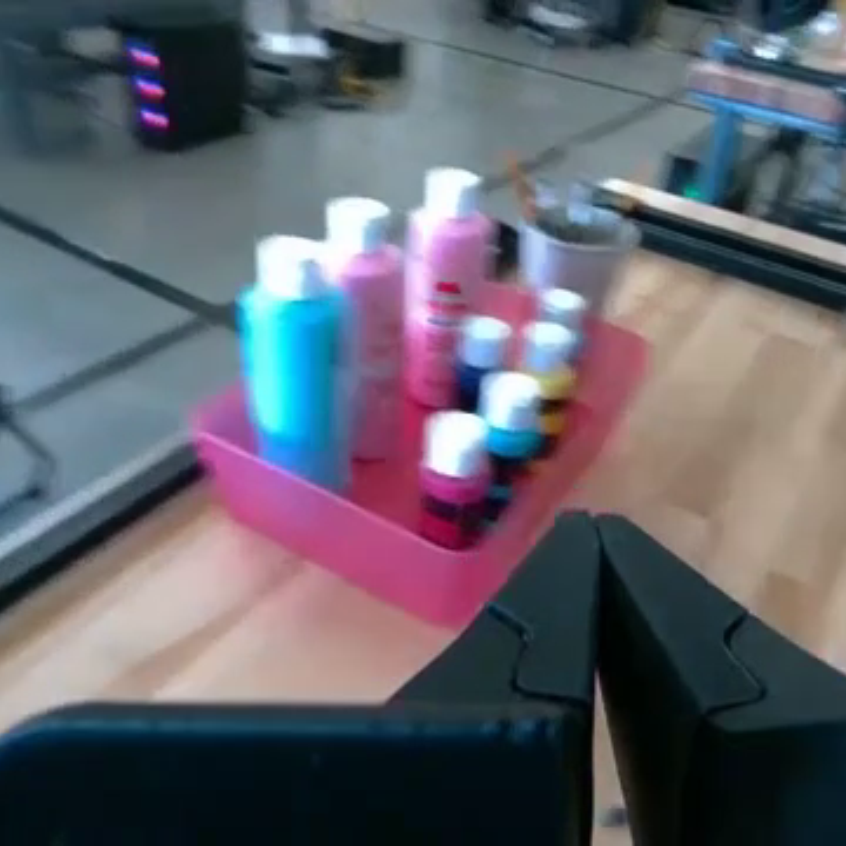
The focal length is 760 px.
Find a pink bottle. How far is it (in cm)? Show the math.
Location: (452, 233)
Edge pixels: (436, 407), (456, 171)
Span in pixels = √((456 − 436)² + (407 − 171)²) = 237 px
Real span ≈ 16.3 cm
Distance = focal length × real span / span in pixels = 760 × 16.3 / 237 = 52.3 cm
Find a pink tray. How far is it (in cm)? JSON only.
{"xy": [353, 532], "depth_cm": 38.3}
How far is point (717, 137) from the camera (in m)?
1.797
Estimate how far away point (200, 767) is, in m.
0.035
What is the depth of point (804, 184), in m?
2.707
